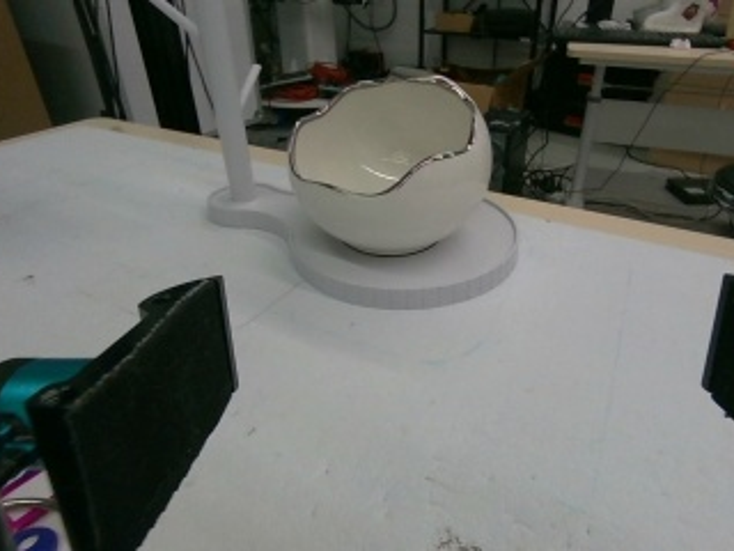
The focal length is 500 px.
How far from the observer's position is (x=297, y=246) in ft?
1.154

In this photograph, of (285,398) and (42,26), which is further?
(42,26)

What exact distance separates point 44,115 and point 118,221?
1744 mm

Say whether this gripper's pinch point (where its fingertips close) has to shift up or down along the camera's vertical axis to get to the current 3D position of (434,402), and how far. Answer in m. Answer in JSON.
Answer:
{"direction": "down", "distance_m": 0.056}

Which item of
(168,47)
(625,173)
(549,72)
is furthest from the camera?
(549,72)

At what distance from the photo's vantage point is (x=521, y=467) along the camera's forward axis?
20.9 cm

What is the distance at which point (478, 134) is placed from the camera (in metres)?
0.298

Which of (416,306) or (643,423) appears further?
(416,306)

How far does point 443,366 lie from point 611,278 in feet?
0.483

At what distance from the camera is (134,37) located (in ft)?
4.562

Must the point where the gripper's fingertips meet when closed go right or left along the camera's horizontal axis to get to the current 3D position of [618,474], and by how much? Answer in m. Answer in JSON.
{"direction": "right", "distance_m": 0.087}

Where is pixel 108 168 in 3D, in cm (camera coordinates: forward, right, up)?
(53.2, -26.1, 10.9)

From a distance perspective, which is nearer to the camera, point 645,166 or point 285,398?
point 285,398

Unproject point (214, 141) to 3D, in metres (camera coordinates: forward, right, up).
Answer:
(0.654, -0.192, 0.171)

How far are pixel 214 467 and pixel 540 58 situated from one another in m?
2.842

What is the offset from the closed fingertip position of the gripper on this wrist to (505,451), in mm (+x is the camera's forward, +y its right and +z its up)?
(105, 42, -72)

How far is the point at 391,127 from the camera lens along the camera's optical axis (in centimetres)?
36.9

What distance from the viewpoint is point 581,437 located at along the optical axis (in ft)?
0.720

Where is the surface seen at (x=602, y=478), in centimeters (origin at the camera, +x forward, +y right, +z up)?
(20.1, 9.9, -8.6)

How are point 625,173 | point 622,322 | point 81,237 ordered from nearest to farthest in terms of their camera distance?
point 622,322, point 81,237, point 625,173

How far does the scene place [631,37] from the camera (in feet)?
4.371

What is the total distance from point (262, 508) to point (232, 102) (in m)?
0.292

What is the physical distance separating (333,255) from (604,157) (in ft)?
7.139

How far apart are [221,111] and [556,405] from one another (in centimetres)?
31.2

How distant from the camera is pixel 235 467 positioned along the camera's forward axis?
219 mm

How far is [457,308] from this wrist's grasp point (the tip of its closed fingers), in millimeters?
199

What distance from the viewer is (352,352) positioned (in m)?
0.277
